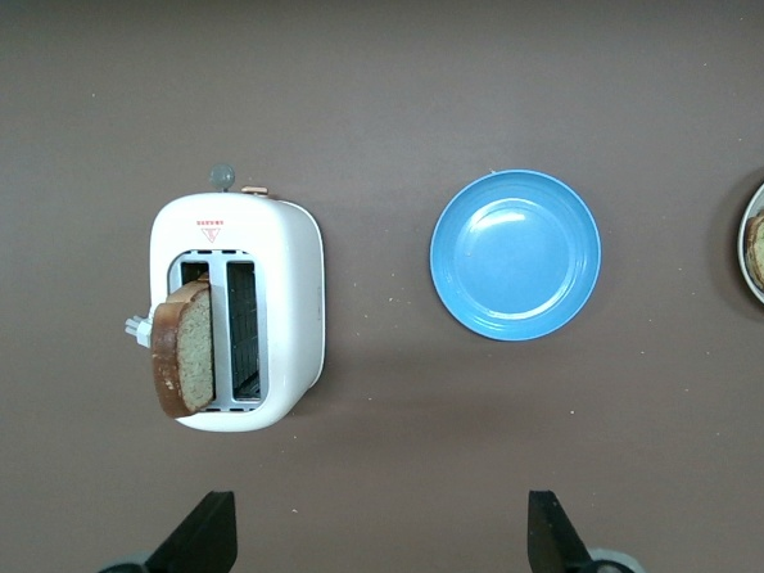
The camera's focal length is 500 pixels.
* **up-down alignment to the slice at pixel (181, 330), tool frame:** Up 1in
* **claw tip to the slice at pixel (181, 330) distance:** 11in
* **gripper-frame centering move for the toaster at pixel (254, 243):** Left 5in; up 4in
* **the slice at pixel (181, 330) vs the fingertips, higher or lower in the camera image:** Higher
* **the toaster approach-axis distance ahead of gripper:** 11in
